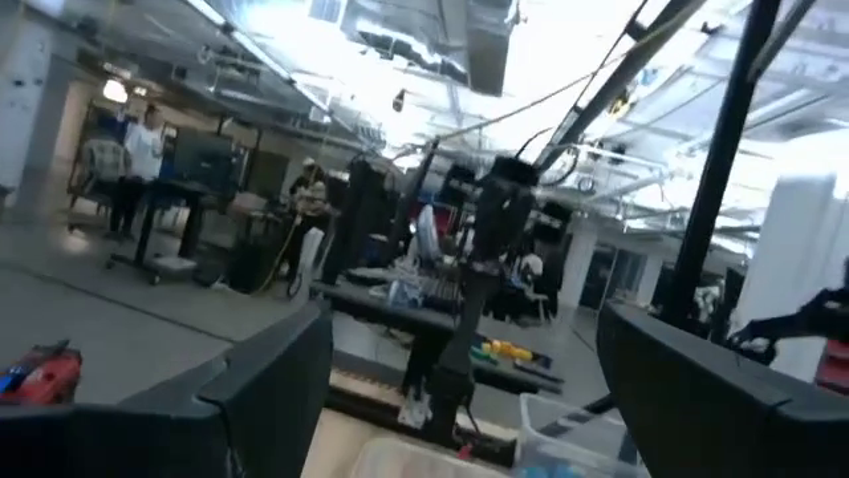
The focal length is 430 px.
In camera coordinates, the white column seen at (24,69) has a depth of 178.4 inches.
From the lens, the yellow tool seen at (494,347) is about 57.6 inches away.
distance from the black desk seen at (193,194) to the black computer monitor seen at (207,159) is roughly 16.0 inches
